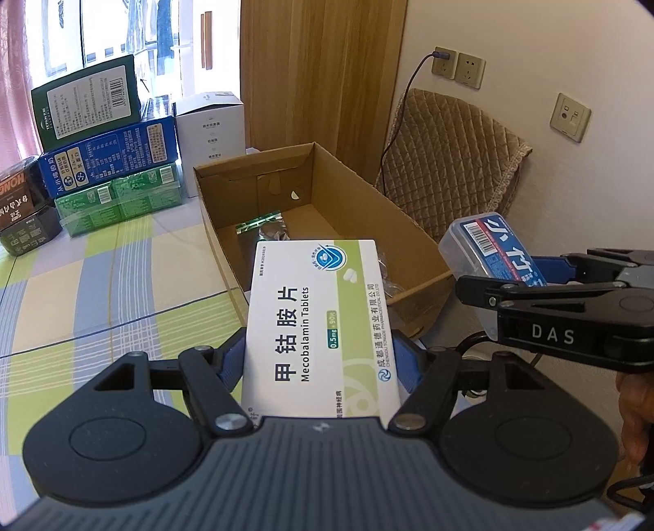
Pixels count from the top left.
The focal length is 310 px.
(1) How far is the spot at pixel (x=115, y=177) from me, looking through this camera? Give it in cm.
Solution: 45.8 centimetres
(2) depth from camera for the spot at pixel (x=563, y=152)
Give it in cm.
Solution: 47.6 centimetres
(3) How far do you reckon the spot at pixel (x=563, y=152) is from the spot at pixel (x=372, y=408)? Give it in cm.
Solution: 68.9 centimetres
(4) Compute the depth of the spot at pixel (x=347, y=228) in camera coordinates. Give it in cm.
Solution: 49.3 centimetres
